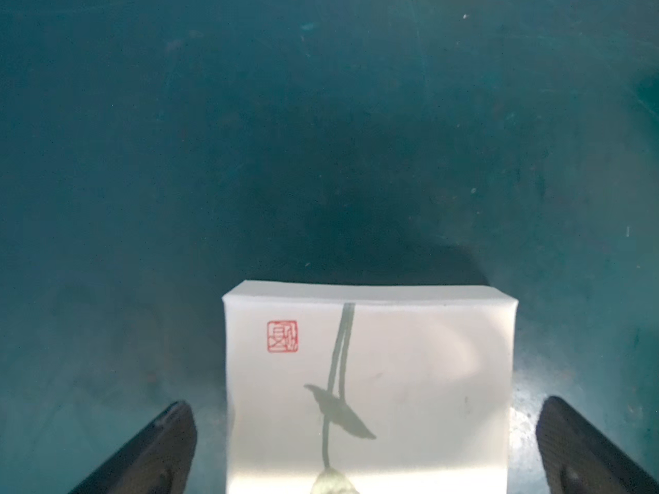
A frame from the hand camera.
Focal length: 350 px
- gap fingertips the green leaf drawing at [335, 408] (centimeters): 1.2
